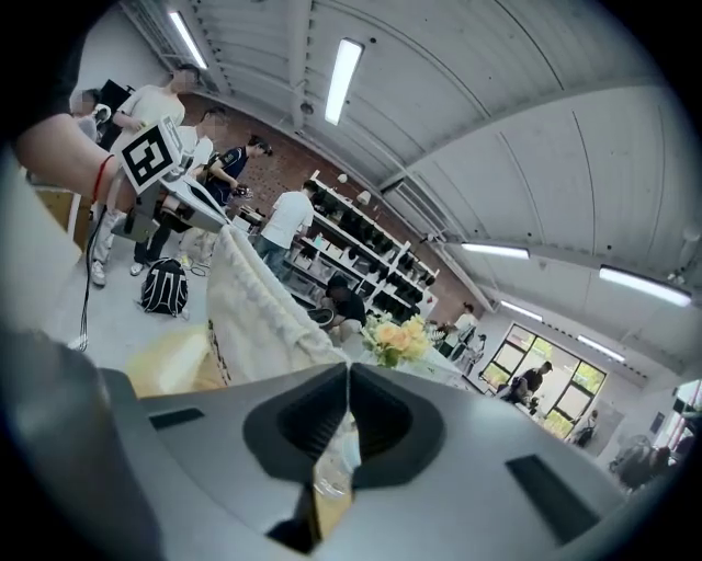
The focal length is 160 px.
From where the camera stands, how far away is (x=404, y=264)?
3106mm

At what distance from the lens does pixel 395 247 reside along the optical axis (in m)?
2.97

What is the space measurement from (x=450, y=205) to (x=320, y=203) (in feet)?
7.37

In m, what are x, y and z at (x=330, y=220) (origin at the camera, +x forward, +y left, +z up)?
(2.573, 0.387, 0.995)

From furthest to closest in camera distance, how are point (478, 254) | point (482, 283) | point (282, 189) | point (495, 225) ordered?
point (482, 283)
point (478, 254)
point (282, 189)
point (495, 225)

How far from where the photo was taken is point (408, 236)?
3.59 meters

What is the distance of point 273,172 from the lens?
8.541 ft

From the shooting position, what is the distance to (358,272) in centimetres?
291.2

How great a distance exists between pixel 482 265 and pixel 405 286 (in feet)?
7.45

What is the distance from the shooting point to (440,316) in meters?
4.46

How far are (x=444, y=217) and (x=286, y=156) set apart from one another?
10.695 ft

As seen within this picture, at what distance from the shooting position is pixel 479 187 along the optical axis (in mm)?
1748

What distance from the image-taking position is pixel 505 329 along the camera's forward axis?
3812 millimetres

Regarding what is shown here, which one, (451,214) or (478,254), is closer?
(451,214)

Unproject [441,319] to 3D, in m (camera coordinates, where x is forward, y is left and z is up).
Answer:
(4.505, -2.579, -1.116)

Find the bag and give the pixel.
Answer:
[258, 302]

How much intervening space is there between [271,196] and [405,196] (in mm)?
2459
